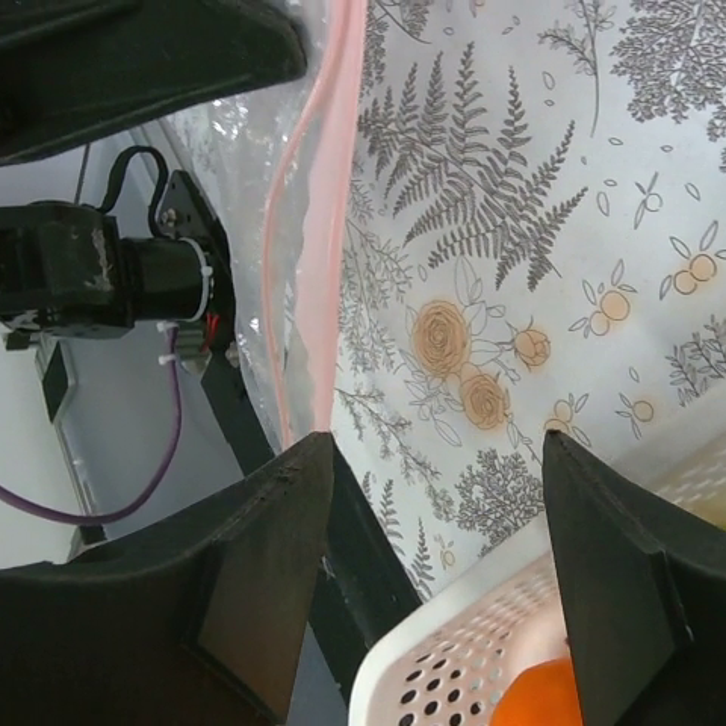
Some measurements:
Question: Left of the end effector or right of it, where's the orange @ <540, 696>?
Answer: right

Question: How far apart are the jaw tips and the basket @ <439, 672> in mm? Digits only.
Answer: 147

Question: Depth of the orange @ <540, 696> from the viewer in mm? Digits only.
Answer: 211

